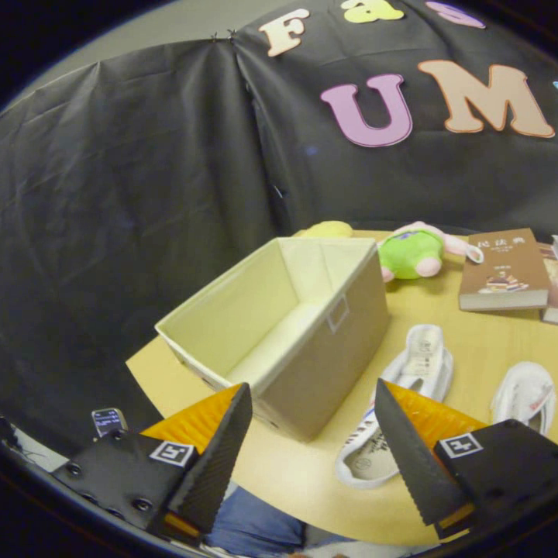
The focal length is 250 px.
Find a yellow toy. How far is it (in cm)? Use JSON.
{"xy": [324, 229], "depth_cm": 64.8}
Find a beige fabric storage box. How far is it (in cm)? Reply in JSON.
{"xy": [307, 333], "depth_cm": 21.7}
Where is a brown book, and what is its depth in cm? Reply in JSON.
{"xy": [503, 271], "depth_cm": 36.8}
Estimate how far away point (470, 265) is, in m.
0.443
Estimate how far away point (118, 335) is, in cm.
62.2
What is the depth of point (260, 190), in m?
0.952
